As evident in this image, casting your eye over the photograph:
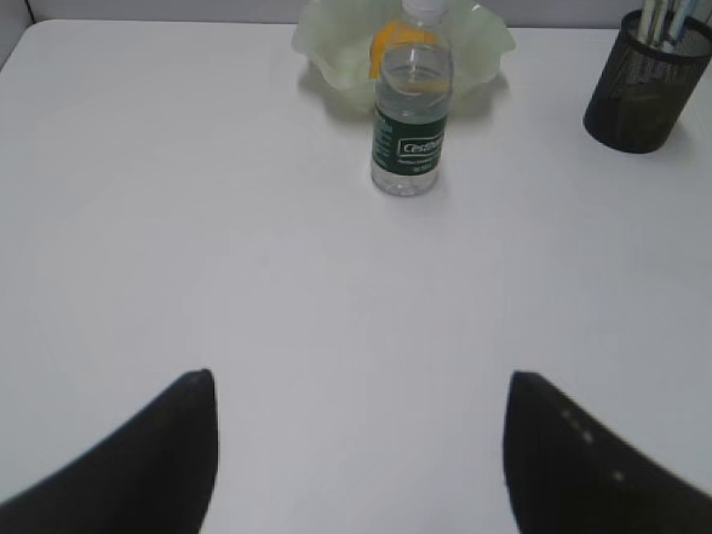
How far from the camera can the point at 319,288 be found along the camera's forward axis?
1.423 ft

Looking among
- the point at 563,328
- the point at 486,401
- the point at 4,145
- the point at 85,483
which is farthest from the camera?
the point at 4,145

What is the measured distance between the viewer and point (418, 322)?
0.42 meters

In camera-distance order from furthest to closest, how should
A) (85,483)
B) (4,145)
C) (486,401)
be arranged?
(4,145), (486,401), (85,483)

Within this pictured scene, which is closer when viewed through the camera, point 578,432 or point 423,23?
point 578,432

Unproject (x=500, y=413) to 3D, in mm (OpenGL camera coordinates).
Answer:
(90, -92, -378)

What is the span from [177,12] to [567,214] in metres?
0.48

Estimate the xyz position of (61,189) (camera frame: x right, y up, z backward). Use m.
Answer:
(-0.241, 0.064, -0.486)

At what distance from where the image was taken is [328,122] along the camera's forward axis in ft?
1.86

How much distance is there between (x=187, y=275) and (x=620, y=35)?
41.9cm

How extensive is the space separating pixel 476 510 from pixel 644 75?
38.9 cm

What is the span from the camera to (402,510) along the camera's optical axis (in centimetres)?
33.6

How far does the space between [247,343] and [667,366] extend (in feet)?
0.93

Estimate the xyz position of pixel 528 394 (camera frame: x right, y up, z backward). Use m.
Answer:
(0.030, -0.022, -0.106)

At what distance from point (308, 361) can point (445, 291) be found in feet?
0.38

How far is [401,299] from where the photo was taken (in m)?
0.43

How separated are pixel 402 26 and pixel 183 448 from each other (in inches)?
15.04

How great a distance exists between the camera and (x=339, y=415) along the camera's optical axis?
1.213ft

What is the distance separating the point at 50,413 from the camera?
360 millimetres

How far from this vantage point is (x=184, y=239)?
1.503 feet

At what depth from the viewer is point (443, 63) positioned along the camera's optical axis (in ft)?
1.42

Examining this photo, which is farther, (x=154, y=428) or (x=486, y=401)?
(x=486, y=401)

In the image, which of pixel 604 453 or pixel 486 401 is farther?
pixel 486 401
